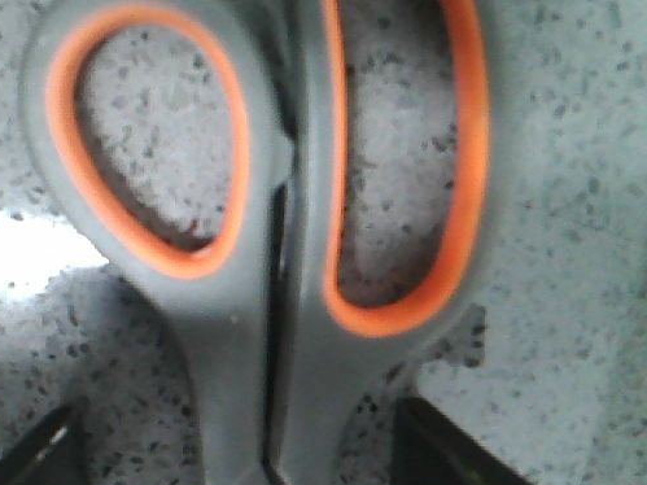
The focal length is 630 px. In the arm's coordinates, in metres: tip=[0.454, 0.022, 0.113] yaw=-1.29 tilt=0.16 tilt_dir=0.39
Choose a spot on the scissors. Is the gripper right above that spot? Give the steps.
Scissors: pixel (266, 354)
Where the gripper would land: (240, 448)
Offset right in the picture ~ 0.005 m
Offset up in the picture ~ 0.018 m
Picture right, in the arm's axes = (cos(yaw), sin(yaw)) = (cos(-1.29), sin(-1.29)) = (0.277, -0.961)
Picture up, in the arm's axes = (-sin(yaw), cos(yaw)) = (0.961, 0.277)
Move = offset right * picture right + offset up * picture up = 0.005 * (0.277, -0.961) + 0.018 * (0.961, 0.277) = (0.019, 0.000) m
New position = tip + move = (0.454, 0.022) + (0.019, 0.000) = (0.473, 0.022) m
Distance to move = sqrt(0.019**2 + 0.000**2) = 0.019 m
Lined up (within 0.02 m)? 0.019 < 0.02, so yes
